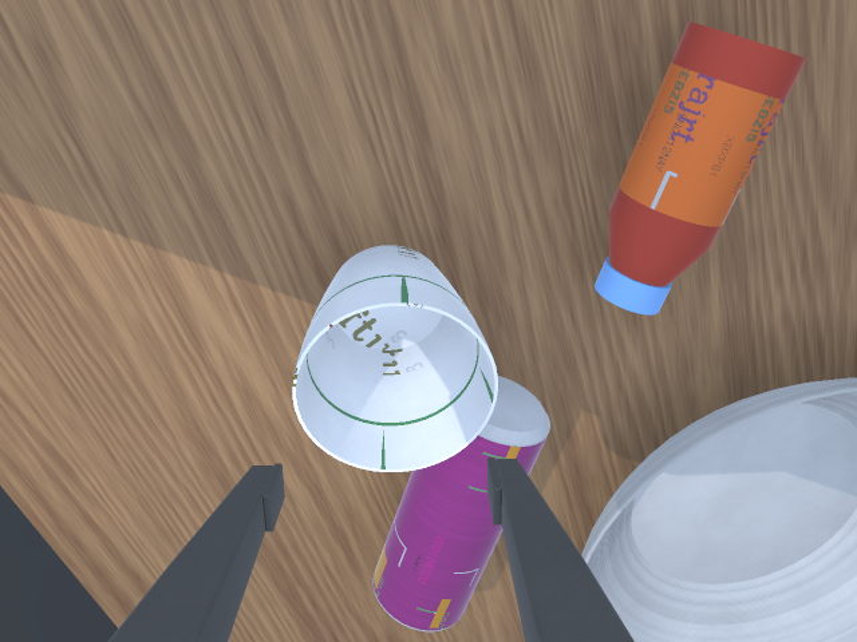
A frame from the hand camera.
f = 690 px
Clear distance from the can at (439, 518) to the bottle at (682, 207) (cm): 6.3
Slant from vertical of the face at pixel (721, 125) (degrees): 73
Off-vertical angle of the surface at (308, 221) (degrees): 90
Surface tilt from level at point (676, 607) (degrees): 41
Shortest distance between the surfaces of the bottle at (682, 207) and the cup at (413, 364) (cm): 5.8
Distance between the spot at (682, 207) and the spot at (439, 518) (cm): 17.4
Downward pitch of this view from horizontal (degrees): 60
